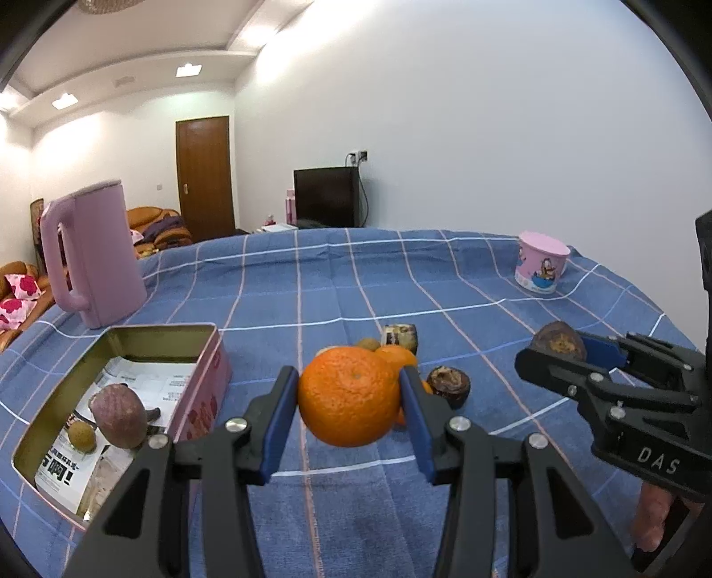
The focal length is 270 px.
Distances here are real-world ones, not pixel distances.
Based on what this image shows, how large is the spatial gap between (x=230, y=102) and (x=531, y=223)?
454.8 cm

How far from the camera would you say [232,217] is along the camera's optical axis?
4.05 m

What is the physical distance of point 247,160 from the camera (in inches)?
127.44

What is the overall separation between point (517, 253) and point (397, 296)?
0.981 ft

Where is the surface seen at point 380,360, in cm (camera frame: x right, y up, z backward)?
(1.4, -2.5, -11.6)

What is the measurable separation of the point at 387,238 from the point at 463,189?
94.7 centimetres

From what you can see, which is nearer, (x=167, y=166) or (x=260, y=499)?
(x=260, y=499)

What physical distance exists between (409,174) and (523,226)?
706 millimetres

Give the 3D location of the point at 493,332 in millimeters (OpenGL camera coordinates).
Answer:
(168, -33, -283)

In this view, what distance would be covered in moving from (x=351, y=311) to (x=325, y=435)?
24.0 centimetres

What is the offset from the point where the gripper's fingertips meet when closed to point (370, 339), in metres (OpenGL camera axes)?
(0.020, 0.002, -0.113)

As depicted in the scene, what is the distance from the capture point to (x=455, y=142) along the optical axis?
1.07m

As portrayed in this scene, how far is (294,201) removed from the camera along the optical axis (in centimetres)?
223.6

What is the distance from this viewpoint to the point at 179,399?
13.7cm

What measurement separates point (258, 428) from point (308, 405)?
2.9 cm

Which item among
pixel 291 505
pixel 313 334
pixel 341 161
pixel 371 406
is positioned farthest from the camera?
pixel 341 161

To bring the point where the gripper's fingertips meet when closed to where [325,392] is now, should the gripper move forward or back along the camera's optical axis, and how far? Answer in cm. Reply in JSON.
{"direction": "back", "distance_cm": 2.9}

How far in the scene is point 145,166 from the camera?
276.5 cm

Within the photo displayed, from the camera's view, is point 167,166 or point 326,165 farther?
point 167,166

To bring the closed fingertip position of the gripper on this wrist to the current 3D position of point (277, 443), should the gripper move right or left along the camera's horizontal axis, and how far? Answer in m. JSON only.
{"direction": "left", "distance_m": 0.023}

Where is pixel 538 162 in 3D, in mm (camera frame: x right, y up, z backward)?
(764, 570, -786)

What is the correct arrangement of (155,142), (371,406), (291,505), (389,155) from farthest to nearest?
(155,142) > (389,155) > (291,505) > (371,406)

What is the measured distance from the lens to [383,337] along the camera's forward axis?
244 mm

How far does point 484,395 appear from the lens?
0.657 ft

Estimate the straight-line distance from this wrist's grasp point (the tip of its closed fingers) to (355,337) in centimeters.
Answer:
15.3

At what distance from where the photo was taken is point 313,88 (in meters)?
1.74

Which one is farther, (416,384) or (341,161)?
(341,161)
